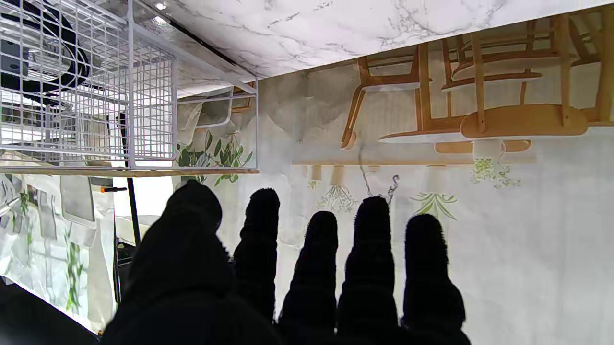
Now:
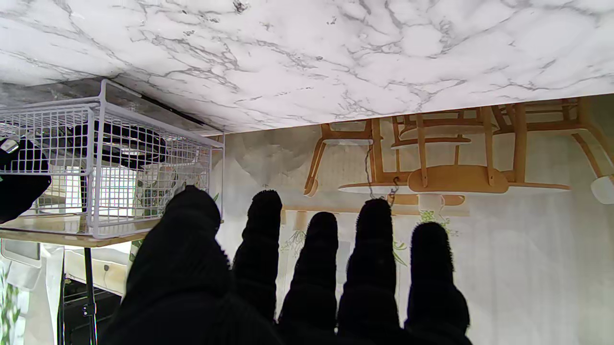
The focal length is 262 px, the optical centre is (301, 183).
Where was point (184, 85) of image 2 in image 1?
[213, 1]
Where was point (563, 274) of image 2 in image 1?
out of view
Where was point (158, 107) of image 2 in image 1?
[188, 38]
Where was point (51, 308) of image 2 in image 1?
[107, 264]
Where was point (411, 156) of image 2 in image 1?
[466, 98]
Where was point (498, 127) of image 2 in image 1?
[578, 57]
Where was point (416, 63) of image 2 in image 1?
out of view
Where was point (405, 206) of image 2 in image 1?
[457, 154]
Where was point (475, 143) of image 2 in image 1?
[547, 78]
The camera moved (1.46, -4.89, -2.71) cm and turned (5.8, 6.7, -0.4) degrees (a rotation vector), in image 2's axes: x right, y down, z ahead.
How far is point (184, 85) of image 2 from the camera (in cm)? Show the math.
Match in image 1: (213, 1)
Lens distortion: small
With the camera's turn undone = (213, 1) rotated by (-5.8, -6.7, 0.4) degrees = (185, 30)
Disparity in y = 30 - 85 = -55 px
Pixels from centre = 30 - 183 = -153 px
Depth = (focal length * move down - pixels from centre * move ahead) / disparity = (262 * (-4.89) - (-153) * (-2.71)) / (-55) = (-1281.18 - 414.63) / (-55) = -1695.81 / (-55) = 30.8 cm
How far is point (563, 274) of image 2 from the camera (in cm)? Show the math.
Match in image 1: out of view, so can't triangulate
Depth ~ 43.3 cm
